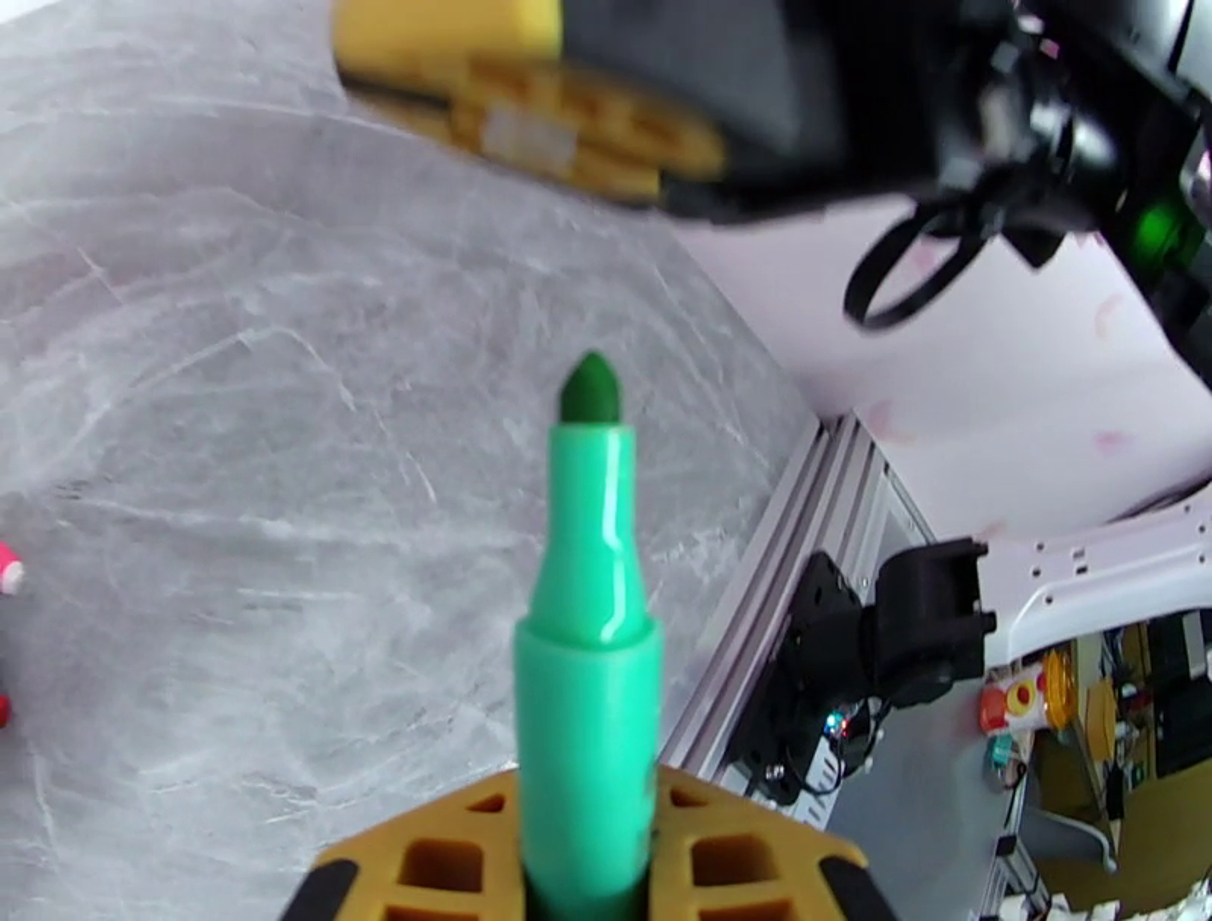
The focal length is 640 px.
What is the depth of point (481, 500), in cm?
31.9
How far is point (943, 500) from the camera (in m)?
0.647
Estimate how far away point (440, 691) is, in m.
0.267
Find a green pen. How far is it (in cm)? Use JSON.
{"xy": [587, 644], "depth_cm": 5.5}
